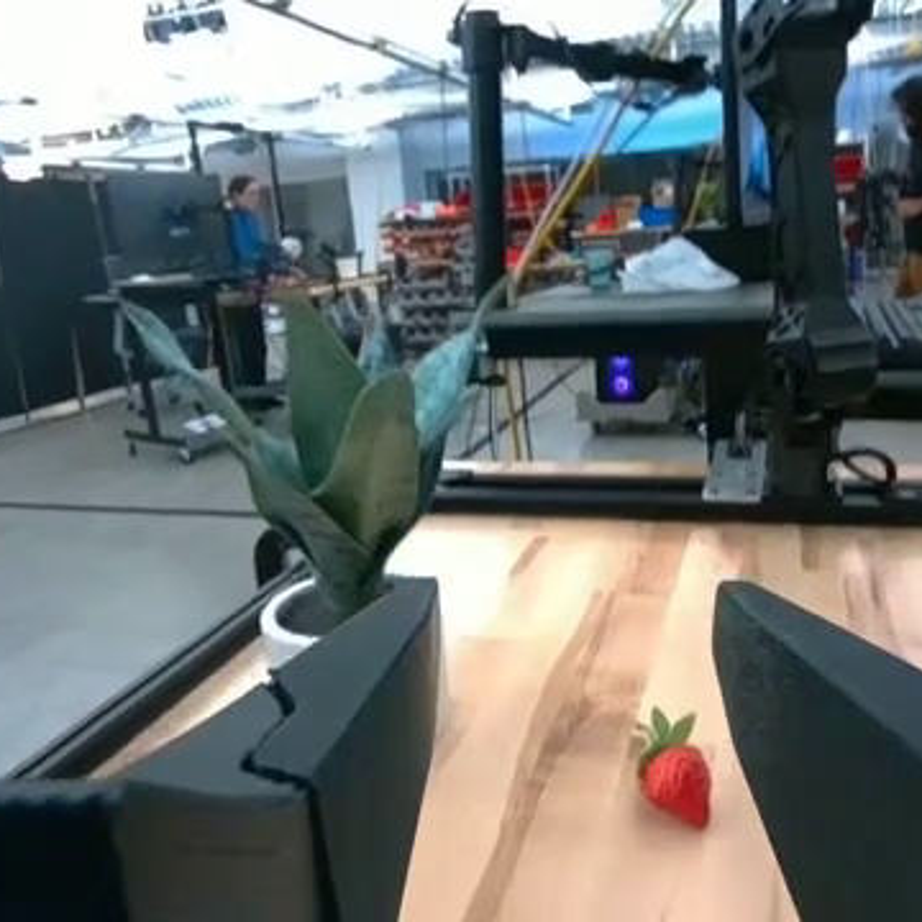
Query: How far is the fingertip position from the strawberry at pixel 674,772?
Result: ~312 millimetres.
